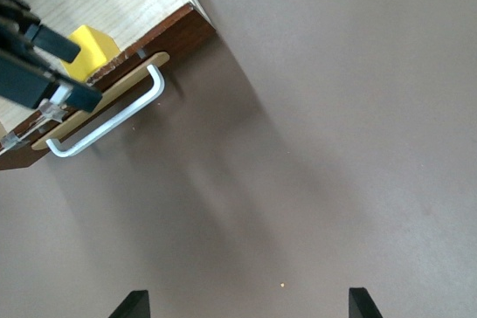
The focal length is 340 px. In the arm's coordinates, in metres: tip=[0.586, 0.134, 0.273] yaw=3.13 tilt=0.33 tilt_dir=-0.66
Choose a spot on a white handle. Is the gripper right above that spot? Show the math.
White handle: pixel (156, 91)
Spot straight below the gripper: (318, 234)
Offset right in the picture ≈ -0.166 m
Offset up in the picture ≈ 0.169 m
Picture right, in the arm's axes = (cos(yaw), sin(yaw)) = (cos(3.13), sin(3.13)) = (-1.000, 0.012)
Picture up, in the arm's axes = (-sin(yaw), cos(yaw)) = (-0.012, -1.000)
Move = offset right · picture right + offset up · picture up = -0.166 · (-1.000, 0.012) + 0.169 · (-0.012, -1.000) = (0.164, -0.171) m
Target = tip + move = (0.586, 0.134) + (0.164, -0.171) = (0.750, -0.037) m
Length of the move = √(0.164² + (-0.171)²) = 0.237 m
Lined up (within 0.02 m)? 0.237 ≥ 0.02, so no
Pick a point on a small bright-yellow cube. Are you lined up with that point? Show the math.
Small bright-yellow cube: pixel (98, 45)
Spot straight below the gripper: (318, 234)
Offset right in the picture ≈ -0.223 m
Offset up in the picture ≈ 0.217 m
Picture right, in the arm's axes = (cos(yaw), sin(yaw)) = (cos(3.13), sin(3.13)) = (-1.000, 0.012)
Picture up, in the arm's axes = (-sin(yaw), cos(yaw)) = (-0.012, -1.000)
Move = offset right · picture right + offset up · picture up = -0.223 · (-1.000, 0.012) + 0.217 · (-0.012, -1.000) = (0.220, -0.220) m
Target = tip + move = (0.586, 0.134) + (0.220, -0.220) = (0.806, -0.086) m
Length of the move = √(0.220² + (-0.220)²) = 0.311 m
Lined up (within 0.02 m)? 0.311 ≥ 0.02, so no
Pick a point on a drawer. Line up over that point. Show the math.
Drawer: pixel (141, 2)
Spot straight below the gripper: (318, 234)
Offset right in the picture ≈ -0.195 m
Offset up in the picture ≈ 0.286 m
Picture right, in the arm's axes = (cos(yaw), sin(yaw)) = (cos(3.13), sin(3.13)) = (-1.000, 0.012)
Picture up, in the arm's axes = (-sin(yaw), cos(yaw)) = (-0.012, -1.000)
Move = offset right · picture right + offset up · picture up = -0.195 · (-1.000, 0.012) + 0.286 · (-0.012, -1.000) = (0.192, -0.288) m
Target = tip + move = (0.586, 0.134) + (0.192, -0.288) = (0.778, -0.154) m
Length of the move = √(0.192² + (-0.288)²) = 0.346 m
Lined up to begin with (within 0.02 m)? 0.346 ≥ 0.02, so no
